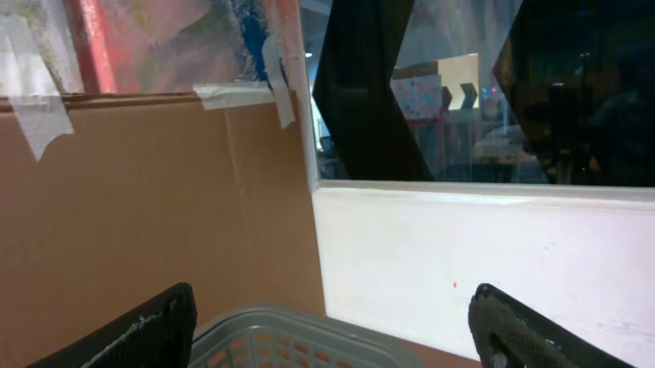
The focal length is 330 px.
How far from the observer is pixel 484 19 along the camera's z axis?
607 mm

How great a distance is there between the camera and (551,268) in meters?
0.597

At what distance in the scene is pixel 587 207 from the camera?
0.548 metres

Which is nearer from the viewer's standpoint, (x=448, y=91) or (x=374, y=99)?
(x=448, y=91)

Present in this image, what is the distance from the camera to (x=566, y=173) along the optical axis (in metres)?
0.591

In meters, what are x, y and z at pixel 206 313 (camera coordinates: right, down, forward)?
(-0.225, 0.234, 0.601)

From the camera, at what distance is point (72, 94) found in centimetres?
42.7

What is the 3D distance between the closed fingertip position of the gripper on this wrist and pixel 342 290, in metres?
0.830

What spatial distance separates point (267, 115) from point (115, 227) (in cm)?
37.0

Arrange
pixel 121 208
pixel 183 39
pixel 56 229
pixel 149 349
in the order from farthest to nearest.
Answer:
pixel 183 39, pixel 121 208, pixel 56 229, pixel 149 349

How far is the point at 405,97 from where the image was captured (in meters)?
0.723

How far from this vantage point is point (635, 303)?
0.540m

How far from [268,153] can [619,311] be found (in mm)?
704

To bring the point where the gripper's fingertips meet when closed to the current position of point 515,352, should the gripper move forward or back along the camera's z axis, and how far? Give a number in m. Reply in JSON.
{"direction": "back", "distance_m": 0.021}

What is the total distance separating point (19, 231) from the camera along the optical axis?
1.271 feet

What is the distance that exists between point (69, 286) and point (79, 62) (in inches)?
11.67

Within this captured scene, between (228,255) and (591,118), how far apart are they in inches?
27.08

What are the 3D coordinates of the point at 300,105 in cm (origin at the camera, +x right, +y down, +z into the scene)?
(-7.3, -19.3, 81.6)

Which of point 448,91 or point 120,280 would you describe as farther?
point 448,91

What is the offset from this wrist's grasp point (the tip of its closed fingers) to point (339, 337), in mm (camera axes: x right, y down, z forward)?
(13, 160, 322)

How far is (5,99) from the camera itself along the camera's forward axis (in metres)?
0.376

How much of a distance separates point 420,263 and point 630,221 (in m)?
0.372

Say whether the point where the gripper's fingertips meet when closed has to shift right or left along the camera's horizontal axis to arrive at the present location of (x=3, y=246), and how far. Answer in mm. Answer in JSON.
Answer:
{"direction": "left", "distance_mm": 373}

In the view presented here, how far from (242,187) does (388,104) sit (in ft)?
1.207

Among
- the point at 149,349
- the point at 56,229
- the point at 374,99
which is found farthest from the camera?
the point at 374,99

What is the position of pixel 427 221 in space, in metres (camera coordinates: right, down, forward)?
(0.208, 0.079, 0.711)
